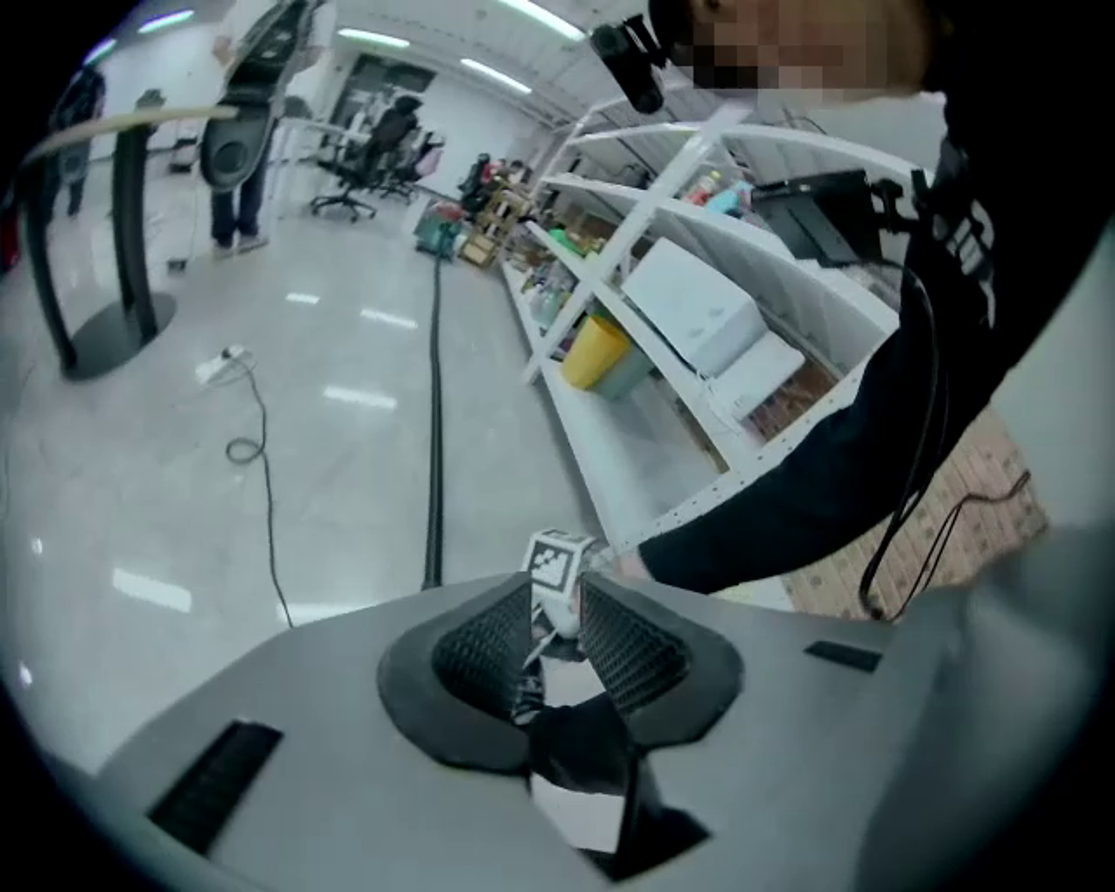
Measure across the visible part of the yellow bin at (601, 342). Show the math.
Real size ~ 19.2 cm
Opposite edges: (576, 339), (608, 368)
Size in the image = sqrt((608 - 576)**2 + (368 - 339)**2) = 43 px
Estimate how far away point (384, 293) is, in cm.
117.7
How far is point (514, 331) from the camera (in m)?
1.681
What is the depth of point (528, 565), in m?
0.294
